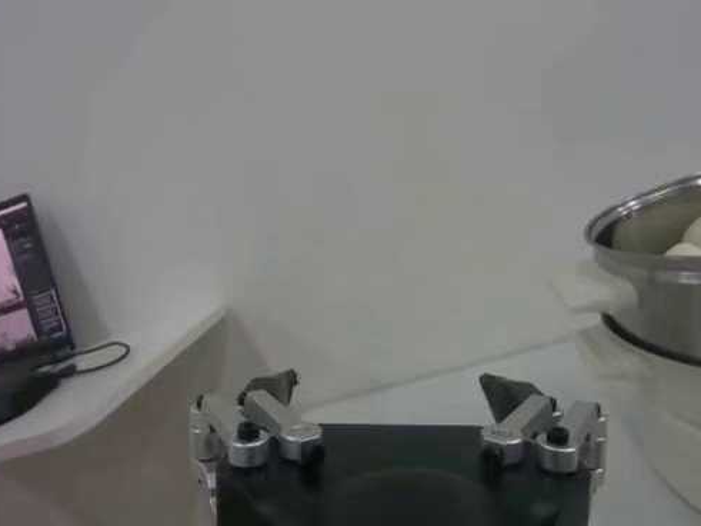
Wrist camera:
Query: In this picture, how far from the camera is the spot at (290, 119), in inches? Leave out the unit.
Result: 27.2
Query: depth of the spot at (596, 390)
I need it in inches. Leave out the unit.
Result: 21.3
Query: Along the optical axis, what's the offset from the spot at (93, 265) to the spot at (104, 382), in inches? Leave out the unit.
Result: -10.4
